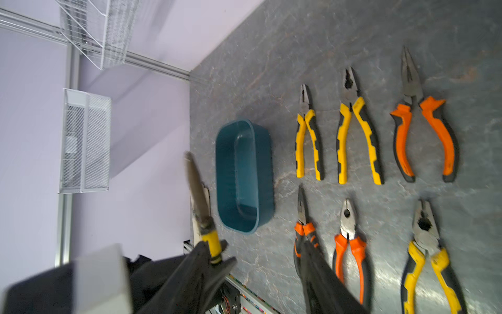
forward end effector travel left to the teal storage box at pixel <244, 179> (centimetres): 33.9
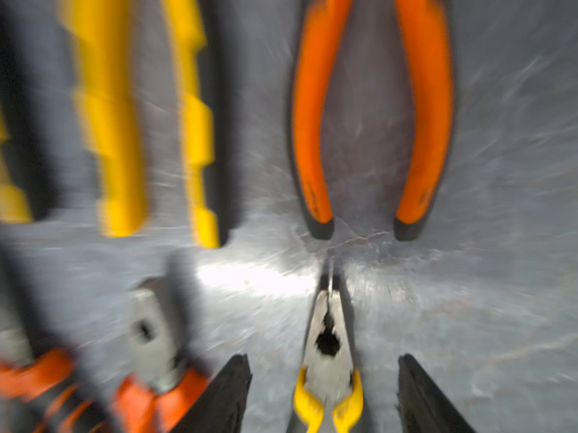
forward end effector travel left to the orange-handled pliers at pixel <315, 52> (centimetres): 3.2
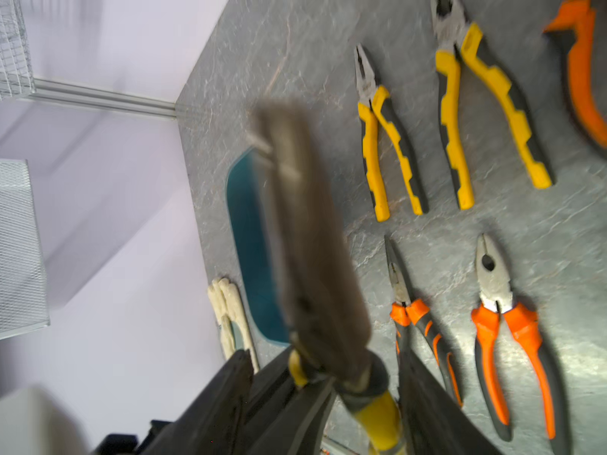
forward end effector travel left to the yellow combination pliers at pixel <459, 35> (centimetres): 18.0
